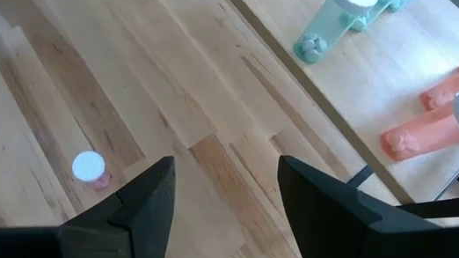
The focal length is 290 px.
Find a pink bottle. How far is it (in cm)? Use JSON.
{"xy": [446, 127], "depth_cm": 15.5}
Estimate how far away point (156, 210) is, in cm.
7.6
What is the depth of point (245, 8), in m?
0.232
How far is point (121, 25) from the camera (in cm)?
37.8
